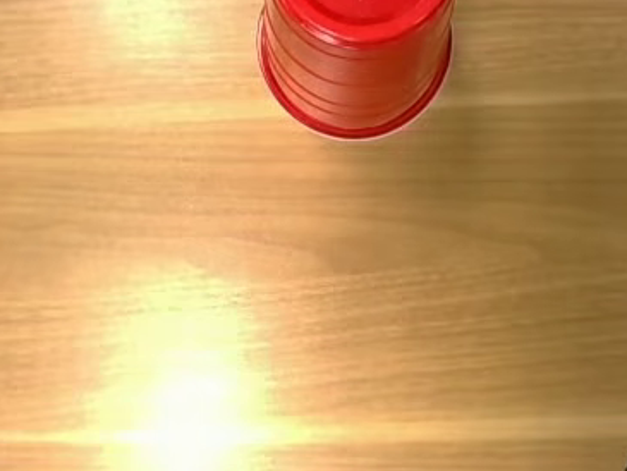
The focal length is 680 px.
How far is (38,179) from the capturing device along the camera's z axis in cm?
33.6

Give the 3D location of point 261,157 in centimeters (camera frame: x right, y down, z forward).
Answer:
(-2.6, -3.8, 33.4)

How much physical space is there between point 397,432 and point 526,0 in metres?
0.22

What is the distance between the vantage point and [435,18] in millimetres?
228

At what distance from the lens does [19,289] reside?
1.107 ft

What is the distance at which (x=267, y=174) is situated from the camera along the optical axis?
334 mm

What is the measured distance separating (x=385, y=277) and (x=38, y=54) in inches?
8.11

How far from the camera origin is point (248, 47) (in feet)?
1.09

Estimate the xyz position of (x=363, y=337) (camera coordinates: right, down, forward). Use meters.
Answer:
(0.025, 0.051, 0.335)

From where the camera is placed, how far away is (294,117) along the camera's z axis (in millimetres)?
329

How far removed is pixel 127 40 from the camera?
334mm

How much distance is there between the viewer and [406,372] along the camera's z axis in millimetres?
335

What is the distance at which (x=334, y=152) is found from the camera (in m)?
0.33

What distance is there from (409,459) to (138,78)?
0.23 meters

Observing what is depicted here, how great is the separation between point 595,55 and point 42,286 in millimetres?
297

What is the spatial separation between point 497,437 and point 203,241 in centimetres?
17.7

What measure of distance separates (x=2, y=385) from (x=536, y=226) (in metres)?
0.28

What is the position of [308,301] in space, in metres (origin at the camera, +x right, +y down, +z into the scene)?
(-0.003, 0.033, 0.335)
